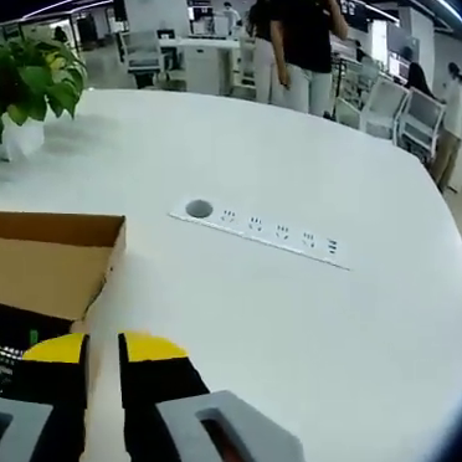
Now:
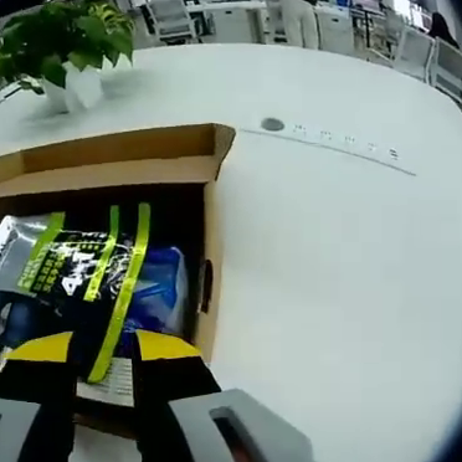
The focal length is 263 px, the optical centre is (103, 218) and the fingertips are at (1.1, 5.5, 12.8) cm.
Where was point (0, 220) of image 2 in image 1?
out of view
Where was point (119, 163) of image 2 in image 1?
[32, 243]
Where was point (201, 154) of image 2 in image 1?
[105, 246]
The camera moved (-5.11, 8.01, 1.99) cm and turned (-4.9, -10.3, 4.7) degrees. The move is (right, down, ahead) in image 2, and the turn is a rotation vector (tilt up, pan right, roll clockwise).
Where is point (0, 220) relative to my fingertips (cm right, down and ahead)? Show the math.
Match in image 1: out of view, so can't triangulate
Depth ~ 27.4 cm
Right of the camera ~ -11.3 cm
Down from the camera ~ 0.2 cm
Offset = (right, down, depth) - fingertips = (-11.3, 0.2, 27.4) - (1.1, 5.5, 12.8) = (-12.4, -5.3, 14.6) cm
Between the fingers? no
